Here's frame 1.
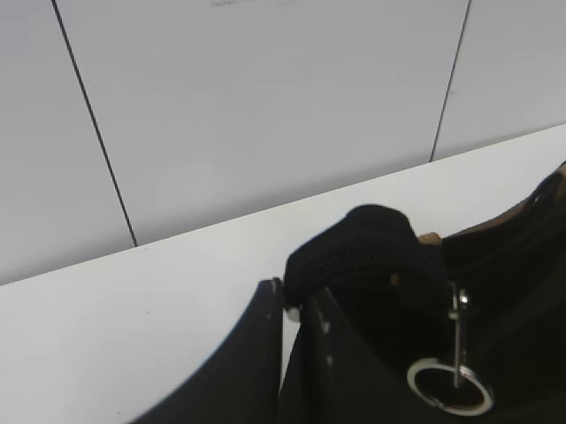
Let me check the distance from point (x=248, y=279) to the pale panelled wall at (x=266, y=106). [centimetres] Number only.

17.6

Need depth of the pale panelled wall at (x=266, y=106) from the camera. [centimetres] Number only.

44.7

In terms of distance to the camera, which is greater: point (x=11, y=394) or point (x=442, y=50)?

point (x=442, y=50)

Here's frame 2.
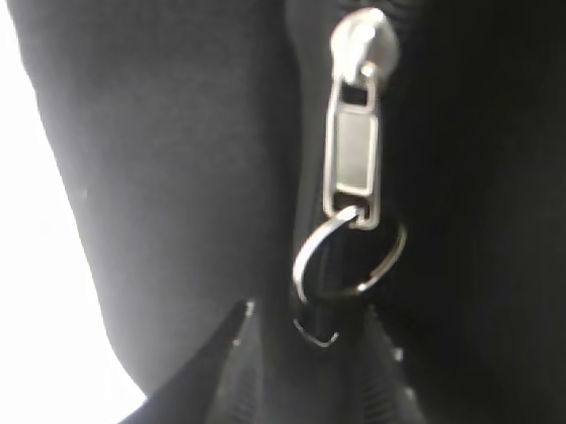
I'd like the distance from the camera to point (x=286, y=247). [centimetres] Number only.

10.8

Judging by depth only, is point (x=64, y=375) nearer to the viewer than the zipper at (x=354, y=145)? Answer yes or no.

No.

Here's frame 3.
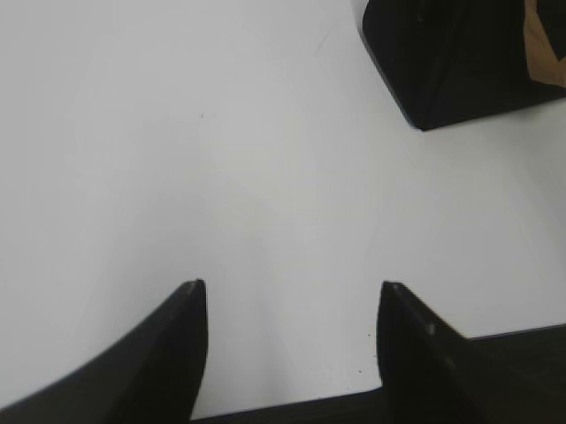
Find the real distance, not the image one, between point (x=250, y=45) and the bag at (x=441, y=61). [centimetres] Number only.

20.2

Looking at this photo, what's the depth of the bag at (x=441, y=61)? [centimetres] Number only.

35.7

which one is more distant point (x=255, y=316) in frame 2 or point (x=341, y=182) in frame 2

point (x=255, y=316) in frame 2

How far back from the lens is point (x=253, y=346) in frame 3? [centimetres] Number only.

31.3

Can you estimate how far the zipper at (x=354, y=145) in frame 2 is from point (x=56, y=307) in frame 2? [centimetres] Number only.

15.2

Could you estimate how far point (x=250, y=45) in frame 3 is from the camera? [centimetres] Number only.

46.3

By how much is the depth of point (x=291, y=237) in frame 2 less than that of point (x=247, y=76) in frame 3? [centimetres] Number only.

33.5

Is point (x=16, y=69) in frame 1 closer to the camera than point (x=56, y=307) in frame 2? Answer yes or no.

No.

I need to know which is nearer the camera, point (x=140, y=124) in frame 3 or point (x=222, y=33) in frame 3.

point (x=140, y=124) in frame 3

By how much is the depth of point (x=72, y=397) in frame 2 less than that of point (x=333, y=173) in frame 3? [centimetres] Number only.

22.2

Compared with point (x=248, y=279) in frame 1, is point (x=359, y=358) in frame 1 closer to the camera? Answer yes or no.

Yes.

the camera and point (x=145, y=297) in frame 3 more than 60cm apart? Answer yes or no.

No.

